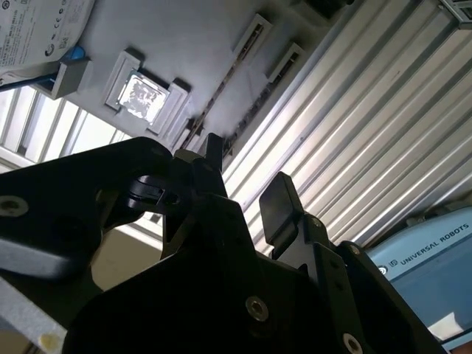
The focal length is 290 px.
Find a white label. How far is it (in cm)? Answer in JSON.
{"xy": [40, 29], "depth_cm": 18.8}
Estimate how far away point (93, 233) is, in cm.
6.7
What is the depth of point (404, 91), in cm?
27.4
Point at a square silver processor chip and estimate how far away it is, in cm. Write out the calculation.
Position in the image: (143, 97)
Endpoints: (124, 86), (160, 108)
Span in the image = √((160 − 124)² + (108 − 86)²) = 42 px
Physical span ≈ 3.6 cm
Distance = focal length × physical span / span in the image = 290 × 3.6 / 42 = 24.9 cm
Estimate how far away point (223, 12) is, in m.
0.237
